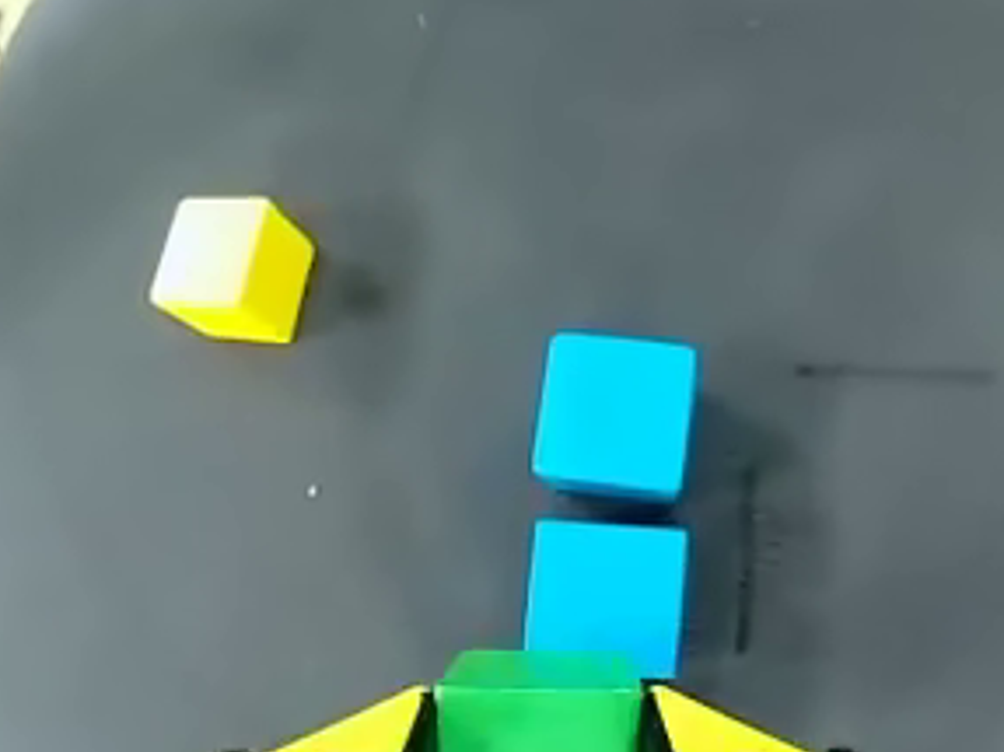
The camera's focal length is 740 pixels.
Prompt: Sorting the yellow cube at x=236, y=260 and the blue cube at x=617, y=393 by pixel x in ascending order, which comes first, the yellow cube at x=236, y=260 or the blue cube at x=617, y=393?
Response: the yellow cube

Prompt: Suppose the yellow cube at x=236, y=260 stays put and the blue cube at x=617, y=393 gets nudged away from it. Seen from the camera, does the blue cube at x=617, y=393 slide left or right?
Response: right

